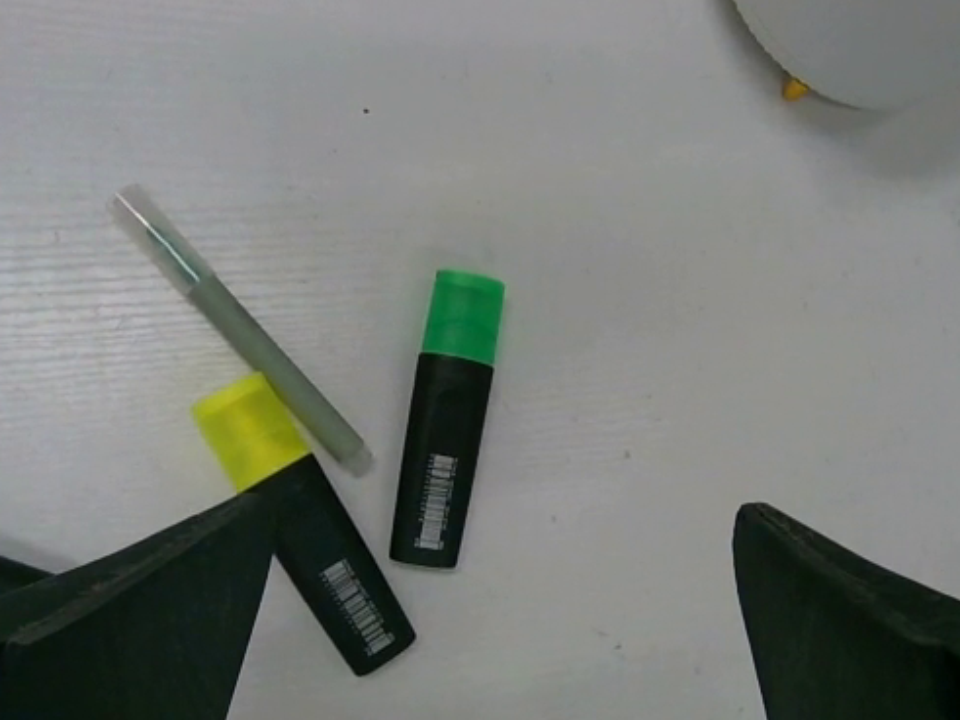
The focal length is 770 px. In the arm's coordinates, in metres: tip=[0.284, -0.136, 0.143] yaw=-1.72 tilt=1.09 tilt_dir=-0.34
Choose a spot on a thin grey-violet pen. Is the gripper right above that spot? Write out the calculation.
Thin grey-violet pen: pixel (149, 227)
Going straight down, the gripper lands at: (395, 533)
Error right in the image ≈ -0.085 m
Error up in the image ≈ 0.100 m
Image right, in the arm's axes = (cos(yaw), sin(yaw)) = (cos(-1.72), sin(-1.72)) = (-0.149, -0.989)
Image up, in the arm's axes = (-sin(yaw), cos(yaw)) = (0.989, -0.149)
Move = error right * image right + error up * image up = -0.085 * (-0.149, -0.989) + 0.100 * (0.989, -0.149) = (0.112, 0.069) m
Goal = tip + move = (0.284, -0.136) + (0.112, 0.069) = (0.396, -0.067) m
Distance to move = sqrt(0.112^2 + 0.069^2) = 0.132 m
Lined up (within 0.02 m)? 0.132 >= 0.02, so no
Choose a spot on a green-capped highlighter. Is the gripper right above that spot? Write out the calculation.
Green-capped highlighter: pixel (466, 306)
Going straight down, the gripper lands at: (395, 533)
Error right in the image ≈ 0.021 m
Error up in the image ≈ 0.080 m
Image right, in the arm's axes = (cos(yaw), sin(yaw)) = (cos(-1.72), sin(-1.72)) = (-0.149, -0.989)
Image up, in the arm's axes = (-sin(yaw), cos(yaw)) = (0.989, -0.149)
Move = error right * image right + error up * image up = 0.021 * (-0.149, -0.989) + 0.080 * (0.989, -0.149) = (0.076, -0.033) m
Goal = tip + move = (0.284, -0.136) + (0.076, -0.033) = (0.360, -0.169) m
Distance to move = sqrt(0.076^2 + (-0.033)^2) = 0.083 m
Lined up (within 0.02 m)? 0.083 >= 0.02, so no
